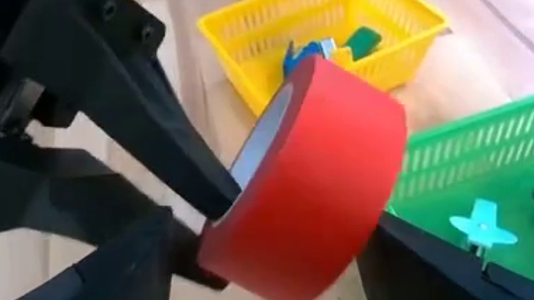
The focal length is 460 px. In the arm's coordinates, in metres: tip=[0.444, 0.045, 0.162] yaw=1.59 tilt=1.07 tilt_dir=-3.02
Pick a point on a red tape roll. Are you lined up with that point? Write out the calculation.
Red tape roll: at (314, 169)
Going straight down, the gripper lands at: (274, 232)
Gap right in the picture: about 0.010 m
Gap up in the picture: about 0.001 m
Picture right, in the arm's axes = (cos(yaw), sin(yaw)) = (cos(1.59), sin(1.59)) = (-0.019, 1.000)
Picture up, in the arm's axes = (-sin(yaw), cos(yaw)) = (-1.000, -0.019)
Move = gap right * picture right + gap up * picture up = 0.010 * (-0.019, 1.000) + 0.001 * (-1.000, -0.019) = (-0.001, 0.010) m
New position = tip + move = (0.444, 0.045) + (-0.001, 0.010) = (0.443, 0.055) m
Length of the move = sqrt((-0.001)^2 + 0.010^2) = 0.010 m
Lined up (within 0.02 m)? 0.010 < 0.02, so yes
